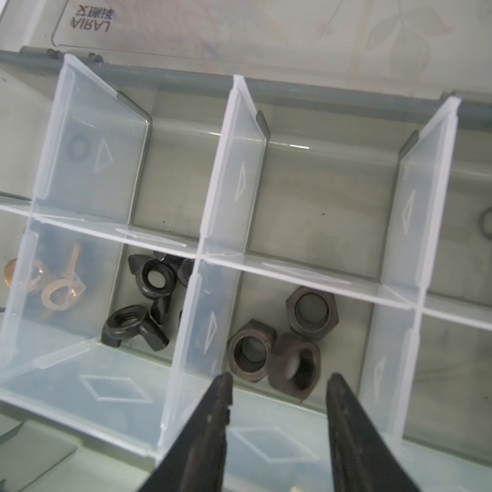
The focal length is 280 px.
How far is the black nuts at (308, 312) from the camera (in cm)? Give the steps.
Real size ~ 2.4 cm
Opposite edges: (287, 308), (338, 318)
Size in the image = sqrt((338 - 287)**2 + (318 - 308)**2) = 52 px
Depth = focal length * real size / size in the image = 280 * 2.4 / 52 = 12.9 cm
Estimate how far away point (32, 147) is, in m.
0.171
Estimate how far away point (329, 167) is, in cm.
14.6
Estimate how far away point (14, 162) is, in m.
0.162
